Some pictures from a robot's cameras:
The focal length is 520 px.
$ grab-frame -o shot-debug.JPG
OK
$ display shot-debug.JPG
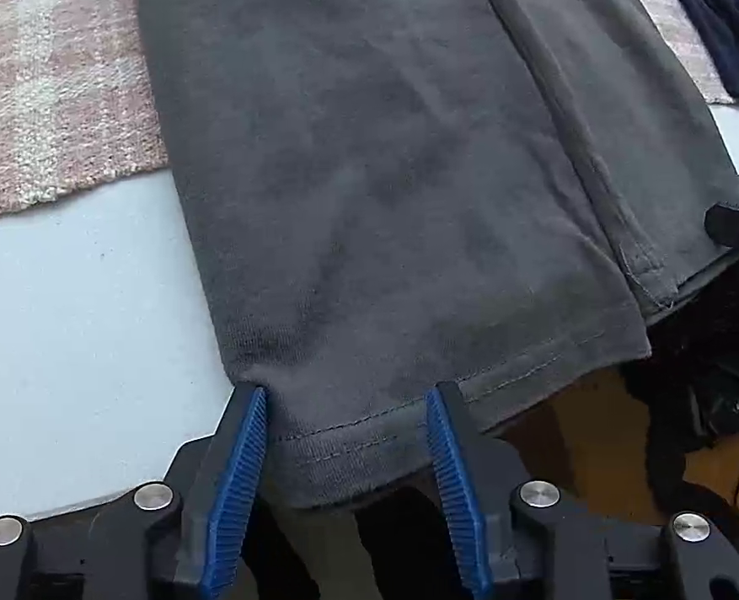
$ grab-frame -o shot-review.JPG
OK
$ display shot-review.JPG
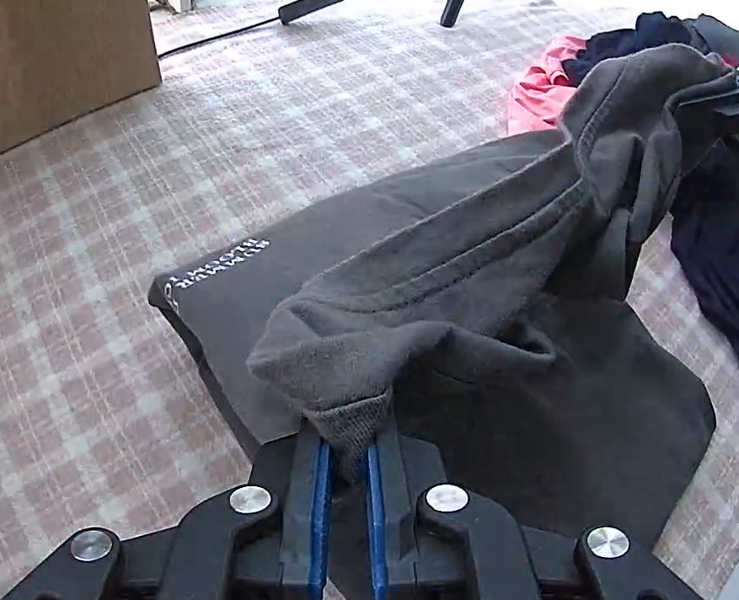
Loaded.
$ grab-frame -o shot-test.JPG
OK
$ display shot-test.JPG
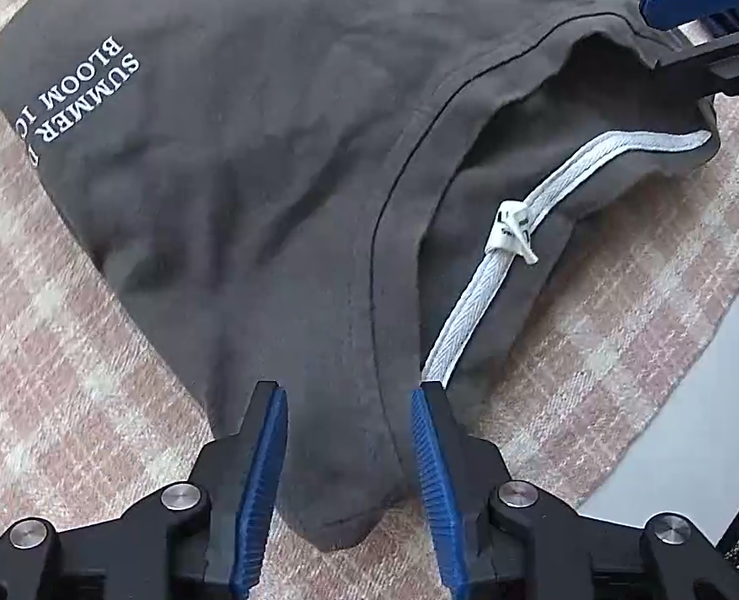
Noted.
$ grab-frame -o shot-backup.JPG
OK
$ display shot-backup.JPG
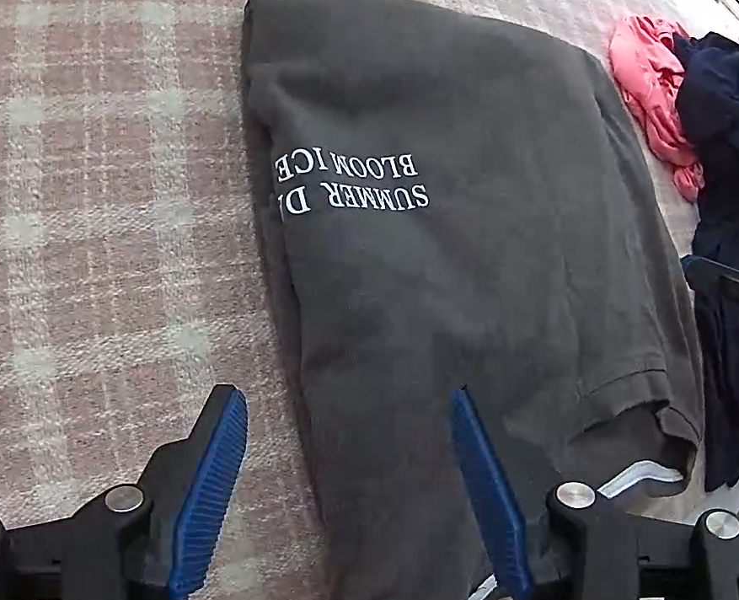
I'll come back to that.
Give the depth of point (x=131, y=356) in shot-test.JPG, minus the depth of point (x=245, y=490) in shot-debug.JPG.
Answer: 8.2 cm
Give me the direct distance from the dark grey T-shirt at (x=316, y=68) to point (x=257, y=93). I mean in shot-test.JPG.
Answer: 2.3 cm
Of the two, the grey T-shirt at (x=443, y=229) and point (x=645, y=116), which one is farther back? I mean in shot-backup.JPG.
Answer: point (x=645, y=116)
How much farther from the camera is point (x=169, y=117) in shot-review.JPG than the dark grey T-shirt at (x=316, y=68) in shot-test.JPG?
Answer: 19.7 cm
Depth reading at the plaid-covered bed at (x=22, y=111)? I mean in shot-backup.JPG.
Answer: 13.2 cm
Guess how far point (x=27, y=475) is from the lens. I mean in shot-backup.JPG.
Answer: 12.2 cm
